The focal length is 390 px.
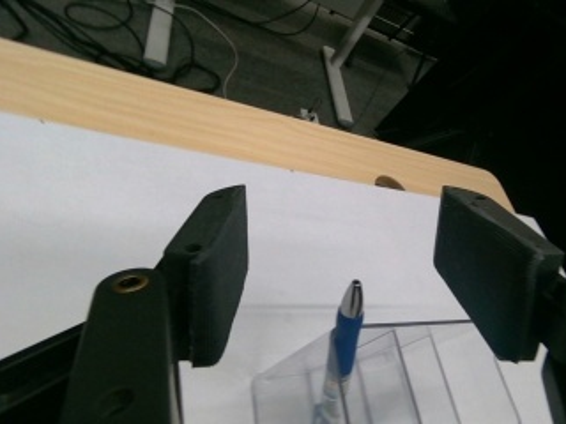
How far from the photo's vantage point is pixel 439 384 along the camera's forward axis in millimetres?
240

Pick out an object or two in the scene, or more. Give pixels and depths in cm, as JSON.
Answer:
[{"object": "pen", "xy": [342, 348], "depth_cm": 16.6}]

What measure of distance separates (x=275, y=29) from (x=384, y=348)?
1.794 meters

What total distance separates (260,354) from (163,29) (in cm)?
141.1

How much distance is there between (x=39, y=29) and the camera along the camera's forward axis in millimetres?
1197

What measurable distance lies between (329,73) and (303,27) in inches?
14.12

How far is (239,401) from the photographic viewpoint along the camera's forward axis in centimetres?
23.8

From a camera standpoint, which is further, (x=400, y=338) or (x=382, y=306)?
(x=382, y=306)

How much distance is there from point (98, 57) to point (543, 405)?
137.7 cm

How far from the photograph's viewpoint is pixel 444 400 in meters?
0.241

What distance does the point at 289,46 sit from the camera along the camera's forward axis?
1716 millimetres

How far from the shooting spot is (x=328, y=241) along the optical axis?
33.6 cm

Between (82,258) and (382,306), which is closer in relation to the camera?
(82,258)

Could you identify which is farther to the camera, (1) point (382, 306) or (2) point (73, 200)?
(1) point (382, 306)

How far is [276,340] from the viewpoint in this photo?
0.269 m

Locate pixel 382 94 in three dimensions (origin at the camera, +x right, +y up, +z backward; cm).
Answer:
(48.9, 57.3, -183.4)

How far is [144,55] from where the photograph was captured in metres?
1.285

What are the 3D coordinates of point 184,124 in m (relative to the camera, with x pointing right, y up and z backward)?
(-0.091, 0.082, -0.370)
